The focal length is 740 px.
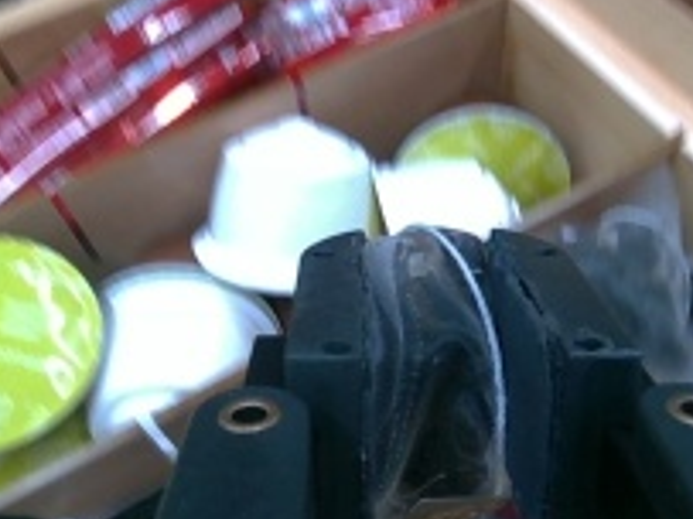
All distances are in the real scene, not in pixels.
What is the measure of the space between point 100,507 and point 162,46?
0.424 feet

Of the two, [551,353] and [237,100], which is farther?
[237,100]

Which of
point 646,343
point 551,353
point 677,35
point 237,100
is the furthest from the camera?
point 237,100

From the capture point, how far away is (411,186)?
190 mm

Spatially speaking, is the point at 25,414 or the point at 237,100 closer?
the point at 25,414

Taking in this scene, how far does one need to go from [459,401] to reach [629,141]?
5.06 inches

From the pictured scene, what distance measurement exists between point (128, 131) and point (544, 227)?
4.48 inches

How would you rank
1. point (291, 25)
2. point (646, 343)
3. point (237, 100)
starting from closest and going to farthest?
point (646, 343) → point (237, 100) → point (291, 25)

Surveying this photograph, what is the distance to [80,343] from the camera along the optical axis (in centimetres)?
17.3

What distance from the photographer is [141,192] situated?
19.8 centimetres

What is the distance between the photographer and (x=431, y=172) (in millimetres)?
193

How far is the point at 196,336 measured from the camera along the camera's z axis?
0.583ft

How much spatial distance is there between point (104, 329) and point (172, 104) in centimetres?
6.5

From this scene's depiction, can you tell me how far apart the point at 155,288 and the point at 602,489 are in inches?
5.20

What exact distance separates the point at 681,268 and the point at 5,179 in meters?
0.18

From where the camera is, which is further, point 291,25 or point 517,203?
point 291,25

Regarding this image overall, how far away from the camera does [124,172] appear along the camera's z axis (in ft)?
0.63

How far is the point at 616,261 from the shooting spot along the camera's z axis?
162mm

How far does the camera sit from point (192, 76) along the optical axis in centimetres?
20.6

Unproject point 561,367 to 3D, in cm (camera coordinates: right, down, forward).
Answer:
(2.1, 1.1, 7.3)

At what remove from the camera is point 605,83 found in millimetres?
189

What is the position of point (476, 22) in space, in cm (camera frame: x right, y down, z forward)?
(3.8, -6.9, 21.3)

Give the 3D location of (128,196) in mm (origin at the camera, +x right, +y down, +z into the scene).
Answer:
(-58, -17, 197)
